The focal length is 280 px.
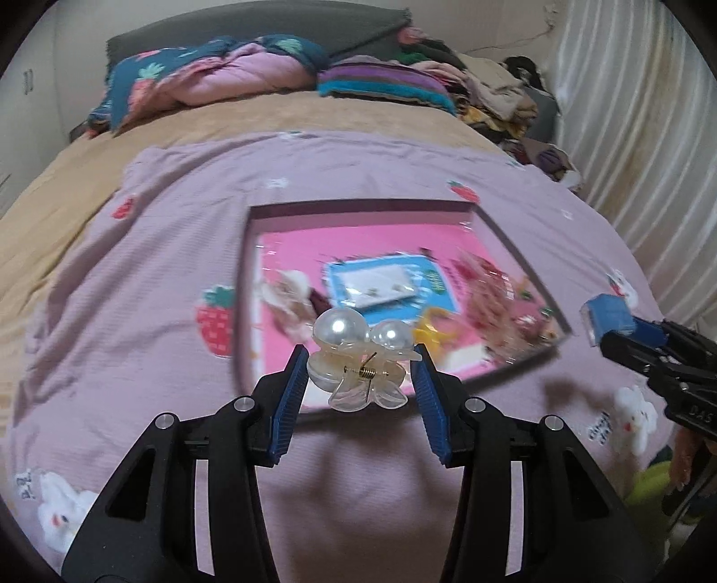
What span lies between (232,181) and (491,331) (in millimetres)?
391

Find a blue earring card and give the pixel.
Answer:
(386, 285)

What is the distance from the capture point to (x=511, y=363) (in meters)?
0.190

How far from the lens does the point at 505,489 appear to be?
0.142ft

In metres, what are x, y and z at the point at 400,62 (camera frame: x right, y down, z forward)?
(0.290, -1.519, 1.402)

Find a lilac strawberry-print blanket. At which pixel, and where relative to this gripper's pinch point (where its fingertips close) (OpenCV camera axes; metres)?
(157,269), offset (-0.214, -0.052, 0.107)

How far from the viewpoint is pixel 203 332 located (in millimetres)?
210

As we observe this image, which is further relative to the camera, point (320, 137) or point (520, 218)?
point (320, 137)

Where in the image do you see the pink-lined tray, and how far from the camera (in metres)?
(359, 209), 0.323 metres

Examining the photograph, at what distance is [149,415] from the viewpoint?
153mm

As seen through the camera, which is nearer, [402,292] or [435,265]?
[402,292]

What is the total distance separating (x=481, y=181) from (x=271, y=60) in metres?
0.998

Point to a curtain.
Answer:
(641, 135)

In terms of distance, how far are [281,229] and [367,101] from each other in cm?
88.7

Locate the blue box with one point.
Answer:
[605, 316]

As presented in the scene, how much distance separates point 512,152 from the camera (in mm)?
1324

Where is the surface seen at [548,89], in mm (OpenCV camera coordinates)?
(1348, -1390, 1214)

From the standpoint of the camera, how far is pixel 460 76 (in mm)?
1218

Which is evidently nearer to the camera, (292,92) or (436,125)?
(436,125)

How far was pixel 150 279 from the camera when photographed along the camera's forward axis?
0.751 ft

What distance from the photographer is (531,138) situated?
1391 millimetres
